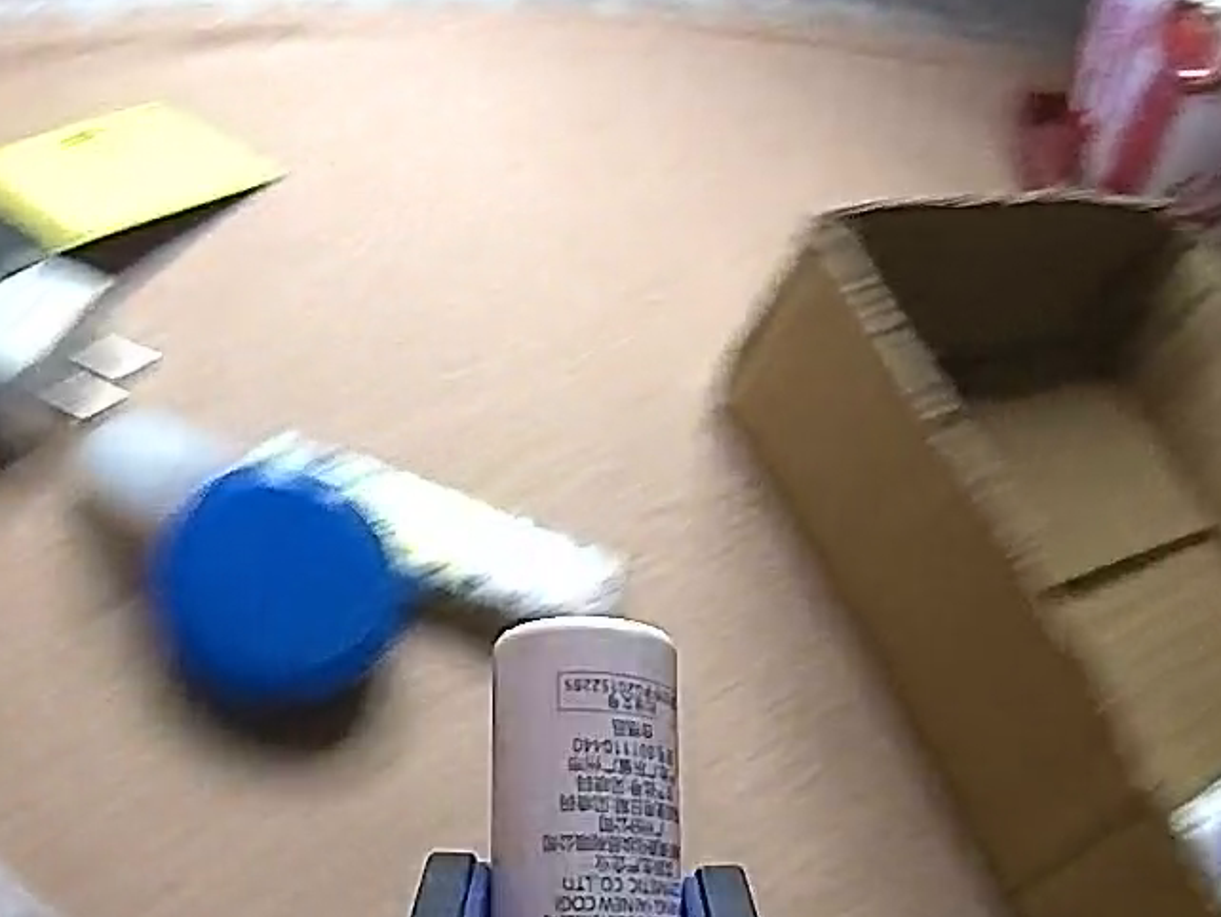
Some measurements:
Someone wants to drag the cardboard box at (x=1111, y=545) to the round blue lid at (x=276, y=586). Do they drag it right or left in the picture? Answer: left
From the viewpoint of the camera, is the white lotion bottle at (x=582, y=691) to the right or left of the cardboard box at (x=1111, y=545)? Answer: left
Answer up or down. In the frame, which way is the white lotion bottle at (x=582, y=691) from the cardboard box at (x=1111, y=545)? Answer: down
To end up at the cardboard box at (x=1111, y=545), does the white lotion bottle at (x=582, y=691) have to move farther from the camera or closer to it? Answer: farther
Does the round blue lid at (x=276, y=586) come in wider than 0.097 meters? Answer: no
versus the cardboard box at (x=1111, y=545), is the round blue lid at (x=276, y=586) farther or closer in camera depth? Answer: closer
